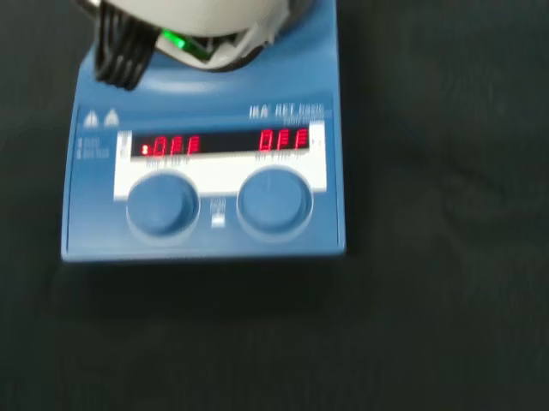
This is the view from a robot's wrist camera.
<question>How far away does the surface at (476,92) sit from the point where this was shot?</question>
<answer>around 36.6cm</answer>
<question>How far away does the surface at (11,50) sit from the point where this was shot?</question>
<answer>around 42.8cm</answer>
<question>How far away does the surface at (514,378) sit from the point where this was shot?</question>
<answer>around 27.1cm</answer>
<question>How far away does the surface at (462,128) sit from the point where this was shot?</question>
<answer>around 35.1cm</answer>
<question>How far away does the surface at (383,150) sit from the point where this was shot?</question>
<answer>around 34.7cm</answer>
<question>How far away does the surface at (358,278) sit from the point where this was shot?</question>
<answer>around 30.4cm</answer>
